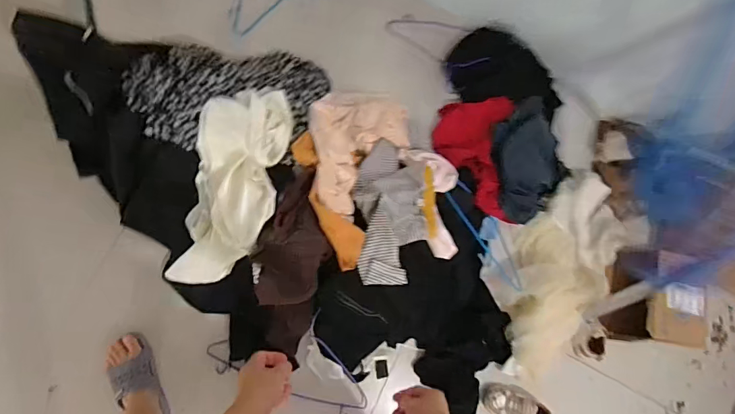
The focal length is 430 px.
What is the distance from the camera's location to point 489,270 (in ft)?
4.154

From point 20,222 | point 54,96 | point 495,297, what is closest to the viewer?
point 54,96

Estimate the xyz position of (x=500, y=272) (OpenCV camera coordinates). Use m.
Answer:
(0.379, 0.187, 1.234)

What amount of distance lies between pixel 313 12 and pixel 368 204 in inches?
24.73

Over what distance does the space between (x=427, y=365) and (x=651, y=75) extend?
1.003 metres

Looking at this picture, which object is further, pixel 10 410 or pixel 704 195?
pixel 704 195

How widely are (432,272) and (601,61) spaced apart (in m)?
0.814

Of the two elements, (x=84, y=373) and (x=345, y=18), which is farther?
(x=345, y=18)

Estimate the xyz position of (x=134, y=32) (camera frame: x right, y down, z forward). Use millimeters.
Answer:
(-759, -570, 1412)

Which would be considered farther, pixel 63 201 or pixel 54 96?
pixel 63 201

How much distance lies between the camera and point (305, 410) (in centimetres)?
111.5

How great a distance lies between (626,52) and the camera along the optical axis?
1.227 metres

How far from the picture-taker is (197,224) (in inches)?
41.98

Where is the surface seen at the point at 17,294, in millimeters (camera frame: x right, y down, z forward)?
(-839, 210, 1041)

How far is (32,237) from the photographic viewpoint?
1048 millimetres

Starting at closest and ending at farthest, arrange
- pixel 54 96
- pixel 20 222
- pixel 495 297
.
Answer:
1. pixel 54 96
2. pixel 20 222
3. pixel 495 297

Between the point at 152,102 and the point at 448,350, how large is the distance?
984 mm

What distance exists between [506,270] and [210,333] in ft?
2.646

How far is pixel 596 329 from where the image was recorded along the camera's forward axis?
1240 millimetres

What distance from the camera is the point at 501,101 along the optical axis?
4.147 ft

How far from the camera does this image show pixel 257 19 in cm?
126.5

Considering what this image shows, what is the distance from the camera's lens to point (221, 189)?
1.035 metres

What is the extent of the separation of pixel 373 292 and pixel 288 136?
18.30 inches
